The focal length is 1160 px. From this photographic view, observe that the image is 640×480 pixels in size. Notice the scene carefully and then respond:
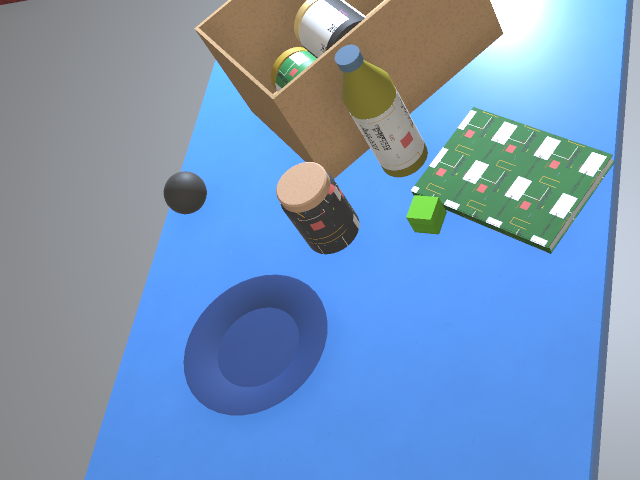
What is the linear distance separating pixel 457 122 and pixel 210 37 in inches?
13.27

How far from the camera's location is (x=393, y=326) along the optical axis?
1.31 m

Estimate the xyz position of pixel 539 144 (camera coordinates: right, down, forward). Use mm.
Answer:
(257, -112, 1355)

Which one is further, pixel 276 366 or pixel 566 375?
pixel 276 366

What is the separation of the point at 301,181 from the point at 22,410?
4.740 feet

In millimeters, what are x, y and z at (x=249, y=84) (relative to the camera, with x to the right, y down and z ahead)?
(-87, -191, 1422)

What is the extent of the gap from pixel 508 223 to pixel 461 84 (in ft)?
0.81

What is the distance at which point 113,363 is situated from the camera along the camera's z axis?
99.70 inches

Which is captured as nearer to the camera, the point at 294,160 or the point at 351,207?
the point at 351,207

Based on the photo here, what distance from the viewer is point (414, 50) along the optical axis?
4.677 feet

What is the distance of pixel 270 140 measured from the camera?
61.31 inches

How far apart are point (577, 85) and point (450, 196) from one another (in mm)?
211

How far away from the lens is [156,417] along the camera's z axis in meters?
1.37

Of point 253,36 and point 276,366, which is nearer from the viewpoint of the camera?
point 276,366

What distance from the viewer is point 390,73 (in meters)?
1.43

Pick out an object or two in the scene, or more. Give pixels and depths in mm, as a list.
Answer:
- plate (255,345): 1370 mm
- ball (185,192): 1497 mm

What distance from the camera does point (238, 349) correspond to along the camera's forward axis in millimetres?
1376

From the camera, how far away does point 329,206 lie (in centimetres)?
134.1
